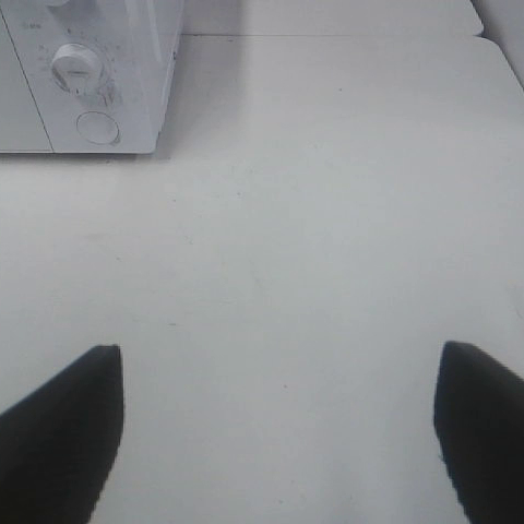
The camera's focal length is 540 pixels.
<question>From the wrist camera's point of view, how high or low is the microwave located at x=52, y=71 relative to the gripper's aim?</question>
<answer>It's 4.3 cm up.</answer>
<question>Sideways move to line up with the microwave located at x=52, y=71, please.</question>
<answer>Best guess: 16.9 cm left.</answer>
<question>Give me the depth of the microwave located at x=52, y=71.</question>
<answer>Estimated at 42.6 cm.</answer>
